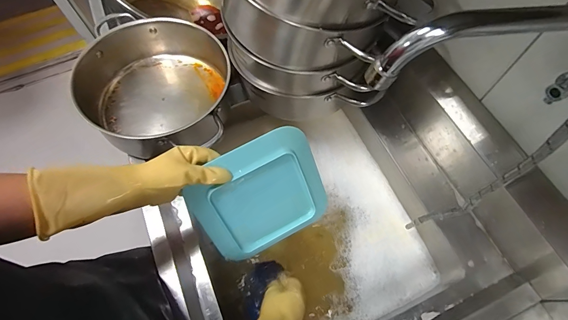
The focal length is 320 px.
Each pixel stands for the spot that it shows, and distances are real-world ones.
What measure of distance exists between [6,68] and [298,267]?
2377 mm

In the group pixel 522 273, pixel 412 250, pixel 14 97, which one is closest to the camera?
pixel 522 273

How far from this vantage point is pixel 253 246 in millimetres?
558

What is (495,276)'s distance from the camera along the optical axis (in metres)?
0.552

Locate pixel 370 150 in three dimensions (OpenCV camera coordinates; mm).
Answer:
(203, -21, 745)

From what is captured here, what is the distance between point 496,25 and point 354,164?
0.536 metres

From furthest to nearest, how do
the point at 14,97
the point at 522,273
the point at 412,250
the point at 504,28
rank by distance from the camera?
the point at 14,97 > the point at 412,250 > the point at 522,273 > the point at 504,28

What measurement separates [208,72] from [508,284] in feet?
2.409

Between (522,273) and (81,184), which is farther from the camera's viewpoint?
(522,273)

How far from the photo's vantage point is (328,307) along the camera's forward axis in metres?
0.616

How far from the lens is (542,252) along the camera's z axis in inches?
22.08

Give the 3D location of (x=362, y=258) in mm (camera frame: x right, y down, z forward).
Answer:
(163, 206, 665)

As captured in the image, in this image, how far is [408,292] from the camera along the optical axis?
64.0 cm

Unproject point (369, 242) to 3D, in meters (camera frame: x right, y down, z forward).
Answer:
(0.181, 0.176, 0.676)

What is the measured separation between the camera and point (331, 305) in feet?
2.035

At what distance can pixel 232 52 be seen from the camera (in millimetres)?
647

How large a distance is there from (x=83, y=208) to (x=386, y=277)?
55.7 centimetres

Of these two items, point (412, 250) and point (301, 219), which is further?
point (412, 250)

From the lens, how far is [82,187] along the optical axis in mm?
394

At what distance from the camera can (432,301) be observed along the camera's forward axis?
53.5cm

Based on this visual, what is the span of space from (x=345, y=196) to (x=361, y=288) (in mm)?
196

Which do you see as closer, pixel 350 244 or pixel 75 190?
pixel 75 190

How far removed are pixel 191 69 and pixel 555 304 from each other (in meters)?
0.829
